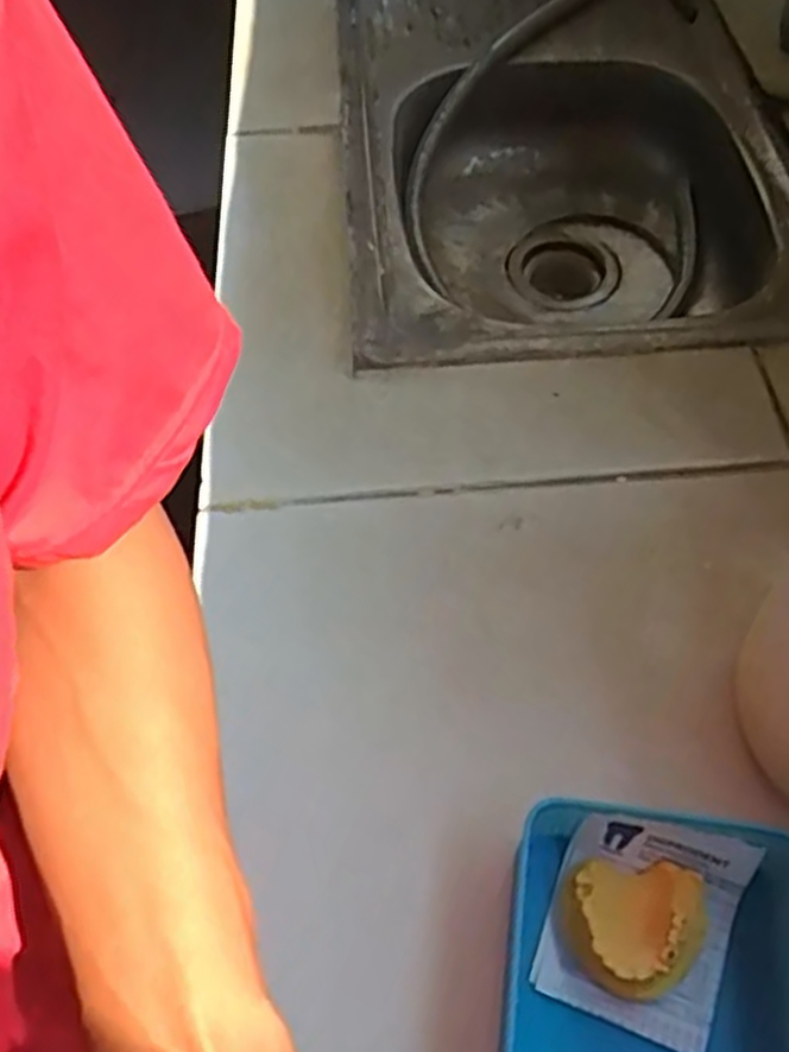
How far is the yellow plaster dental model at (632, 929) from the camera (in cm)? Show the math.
Endpoints: (559, 926), (706, 926)
Actual size ≈ 6.8 cm
Size in pixels = 706 − 559 = 147 px
Focal length ≈ 910 px
Depth = focal length × actual size ÷ size in pixels = 910 × 6.8 ÷ 147 = 42.1 cm
